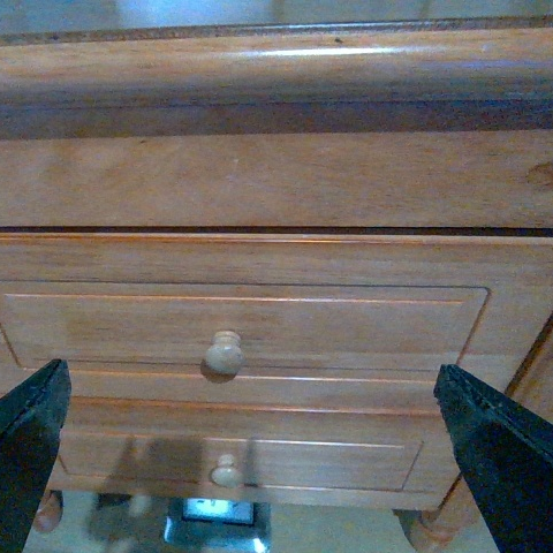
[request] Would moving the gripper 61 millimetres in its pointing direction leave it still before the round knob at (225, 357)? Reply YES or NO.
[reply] YES.
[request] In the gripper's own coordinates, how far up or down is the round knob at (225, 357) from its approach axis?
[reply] Down by 105 millimetres.
